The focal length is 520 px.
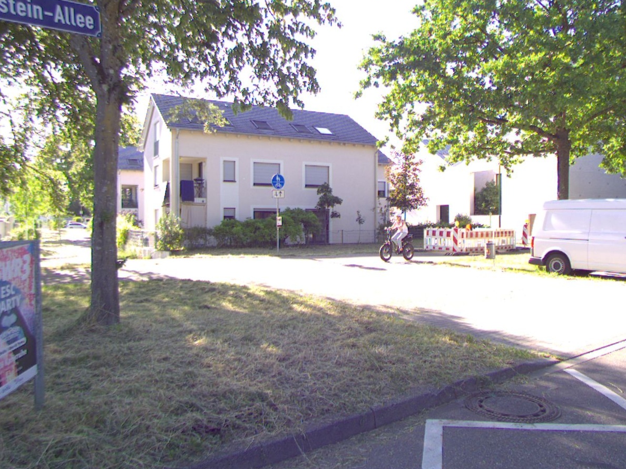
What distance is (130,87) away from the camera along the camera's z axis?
5.91 metres

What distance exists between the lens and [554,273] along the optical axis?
13.8 m

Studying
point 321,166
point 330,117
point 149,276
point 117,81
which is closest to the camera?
point 117,81

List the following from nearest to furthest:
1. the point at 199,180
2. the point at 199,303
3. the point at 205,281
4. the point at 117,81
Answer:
the point at 117,81, the point at 199,303, the point at 205,281, the point at 199,180

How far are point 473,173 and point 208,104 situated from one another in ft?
140

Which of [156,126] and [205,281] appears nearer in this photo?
[205,281]

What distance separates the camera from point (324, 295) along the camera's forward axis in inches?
399

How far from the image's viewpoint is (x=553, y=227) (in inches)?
573

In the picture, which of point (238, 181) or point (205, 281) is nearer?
point (205, 281)

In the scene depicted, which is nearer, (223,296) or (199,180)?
(223,296)

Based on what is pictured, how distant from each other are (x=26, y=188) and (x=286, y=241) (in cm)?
1510

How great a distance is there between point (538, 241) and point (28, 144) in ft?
58.4

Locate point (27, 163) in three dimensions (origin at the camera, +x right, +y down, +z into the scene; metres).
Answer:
(-10.95, -2.61, 20.20)

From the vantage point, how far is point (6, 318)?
6580 millimetres

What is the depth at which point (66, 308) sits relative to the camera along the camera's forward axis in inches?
296

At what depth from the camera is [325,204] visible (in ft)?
108

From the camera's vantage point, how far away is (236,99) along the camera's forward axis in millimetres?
8438

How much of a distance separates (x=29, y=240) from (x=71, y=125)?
668 inches

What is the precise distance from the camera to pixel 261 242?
30.7m

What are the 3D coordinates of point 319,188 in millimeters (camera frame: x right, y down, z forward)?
(385, -2845, 33271)

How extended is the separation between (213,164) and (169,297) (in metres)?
23.8

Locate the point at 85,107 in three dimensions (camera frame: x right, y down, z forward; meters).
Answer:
(-7.63, -4.10, 17.58)

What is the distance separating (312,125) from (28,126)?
2025cm
